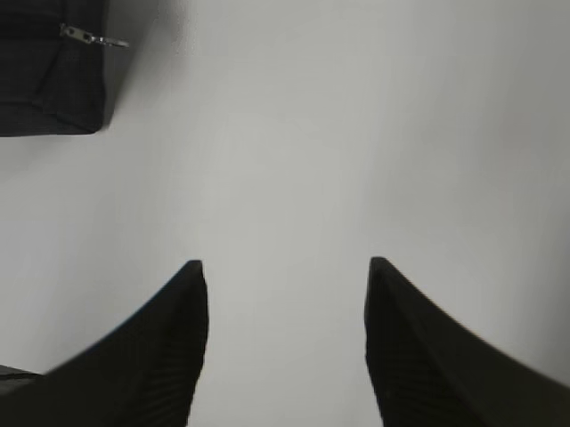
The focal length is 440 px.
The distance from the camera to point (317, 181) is 32.2 centimeters.
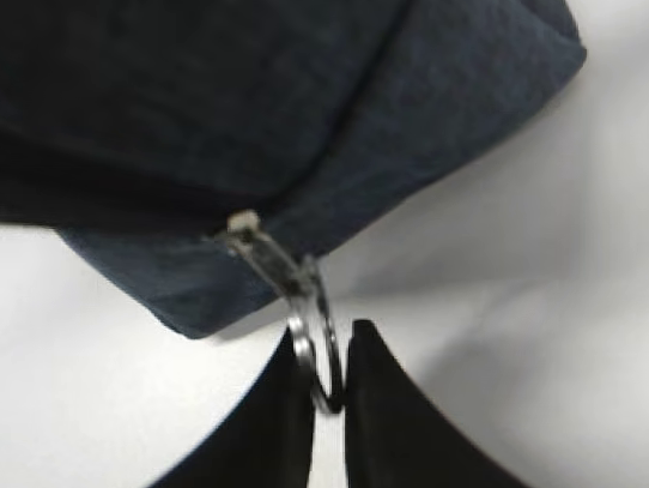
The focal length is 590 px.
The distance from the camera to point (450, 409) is 14.8 centimeters.
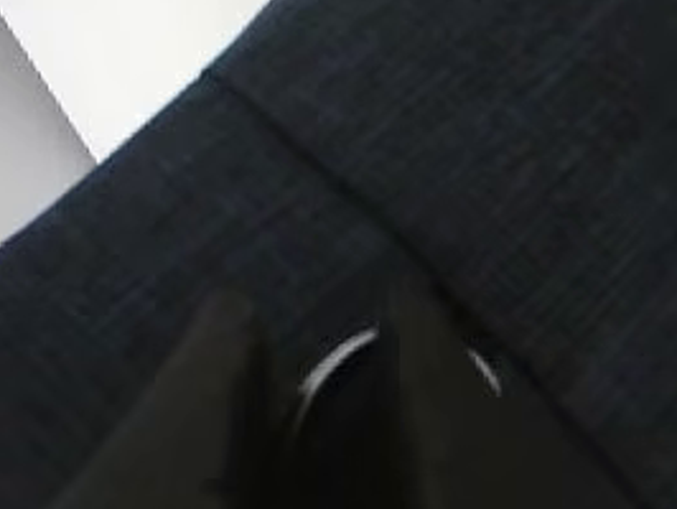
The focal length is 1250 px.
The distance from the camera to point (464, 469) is 8.7 centimeters.
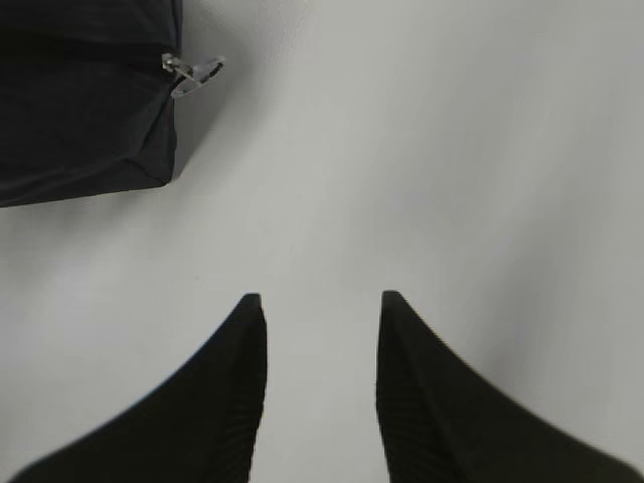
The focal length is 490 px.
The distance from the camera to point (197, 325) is 34.9 centimeters.
